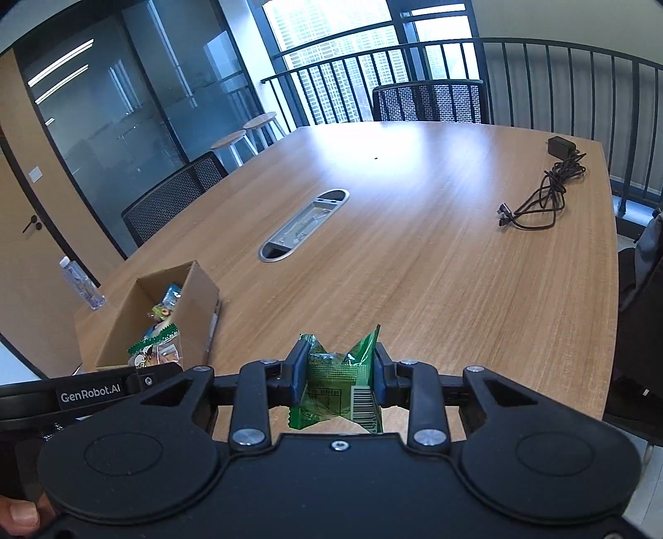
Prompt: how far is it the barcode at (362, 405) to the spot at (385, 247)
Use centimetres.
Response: 40.4 centimetres

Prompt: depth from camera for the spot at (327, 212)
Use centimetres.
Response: 63.9 centimetres

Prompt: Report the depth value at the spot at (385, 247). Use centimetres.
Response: 50.2 centimetres

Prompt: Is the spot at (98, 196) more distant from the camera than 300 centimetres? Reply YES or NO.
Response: NO

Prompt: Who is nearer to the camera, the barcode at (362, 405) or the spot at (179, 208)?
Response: The barcode at (362, 405)

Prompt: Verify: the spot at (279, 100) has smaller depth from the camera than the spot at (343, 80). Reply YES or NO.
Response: NO

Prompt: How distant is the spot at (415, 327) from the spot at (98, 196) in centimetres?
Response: 221.8 centimetres

